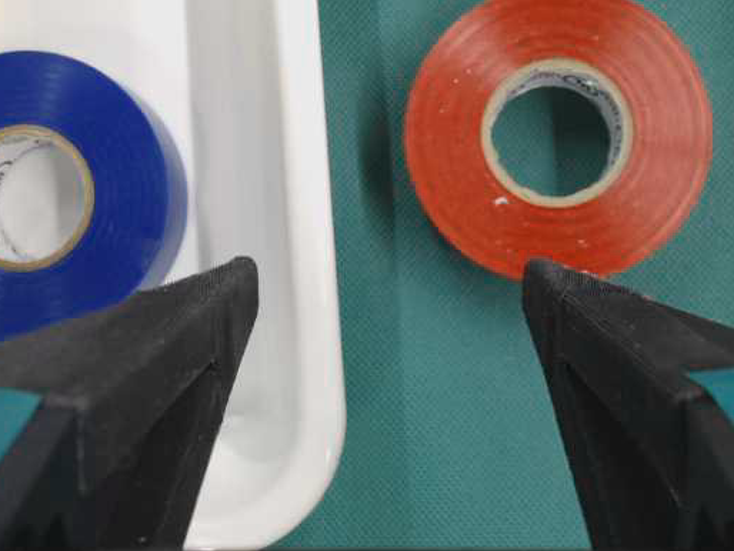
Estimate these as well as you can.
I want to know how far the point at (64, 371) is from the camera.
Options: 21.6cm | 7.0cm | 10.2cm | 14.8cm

10.2cm

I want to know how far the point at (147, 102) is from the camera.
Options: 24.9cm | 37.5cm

24.9cm

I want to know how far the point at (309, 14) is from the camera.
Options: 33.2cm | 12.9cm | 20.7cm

20.7cm

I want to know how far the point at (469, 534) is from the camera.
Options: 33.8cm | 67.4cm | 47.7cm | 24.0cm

24.0cm

